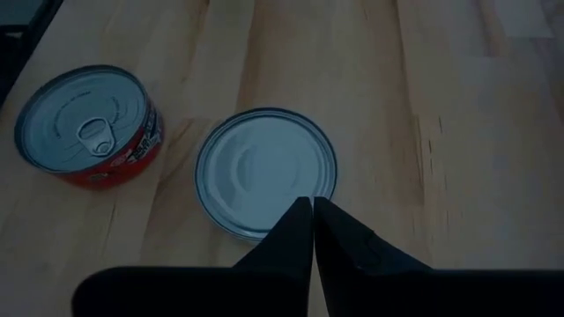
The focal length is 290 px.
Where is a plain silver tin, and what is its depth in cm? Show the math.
Pixel: (263, 172)
Edge pixels: (202, 204), (322, 131)
Apparent size = √((322 − 202)² + (204 − 131)²) = 140 px
Actual size ≈ 8.4 cm
Depth = focal length × actual size ÷ apparent size = 290 × 8.4 ÷ 140 = 17.4 cm
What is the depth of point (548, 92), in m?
0.228
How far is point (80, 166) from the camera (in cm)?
17.8
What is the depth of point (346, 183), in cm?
19.9
